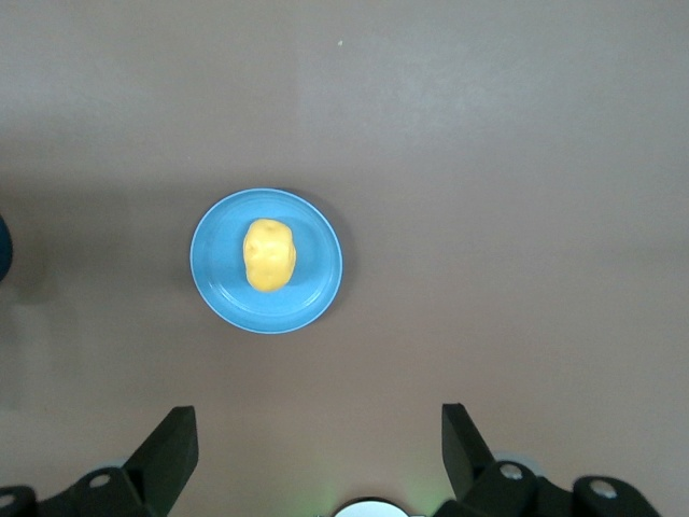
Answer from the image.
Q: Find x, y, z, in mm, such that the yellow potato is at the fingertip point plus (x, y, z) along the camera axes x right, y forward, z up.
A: (-82, 338, 75)
